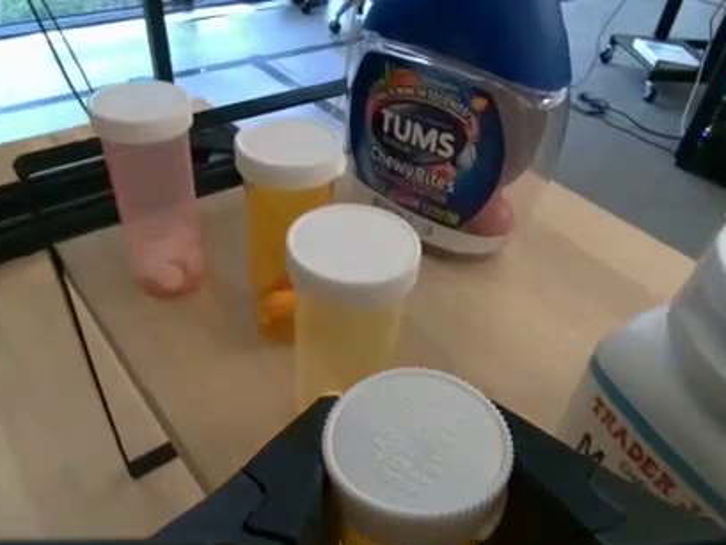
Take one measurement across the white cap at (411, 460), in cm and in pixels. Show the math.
Physical size ≈ 2.6 cm
Edges: (325, 460), (512, 460)
Size in the image = 512 − 325 = 187 px
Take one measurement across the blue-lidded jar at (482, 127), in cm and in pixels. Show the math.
Physical size ≈ 6.9 cm
Edges: (350, 127), (563, 127)
Size in the image = 563 − 350 = 213 px
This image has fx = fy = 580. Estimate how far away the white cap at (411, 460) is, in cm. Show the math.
Depth = focal length × physical size / size in the image = 580 × 2.6 / 187 = 8.1 cm
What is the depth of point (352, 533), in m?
0.080
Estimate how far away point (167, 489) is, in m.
0.297
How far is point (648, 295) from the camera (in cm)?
20.2
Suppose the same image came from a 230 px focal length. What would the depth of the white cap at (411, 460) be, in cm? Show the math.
Depth = focal length × physical size / size in the image = 230 × 2.6 / 187 = 3.2 cm
